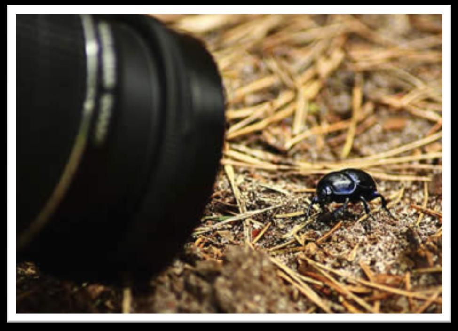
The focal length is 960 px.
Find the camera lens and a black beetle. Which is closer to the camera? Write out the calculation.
Camera lens: at (112, 142), depth: about 22.6 cm
Black beetle: at (347, 190), depth: about 28.0 cm
Comparison: 22.6 < 28.0
Answer: camera lens
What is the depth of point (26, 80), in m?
0.226
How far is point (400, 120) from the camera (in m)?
0.331
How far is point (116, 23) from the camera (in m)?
0.243
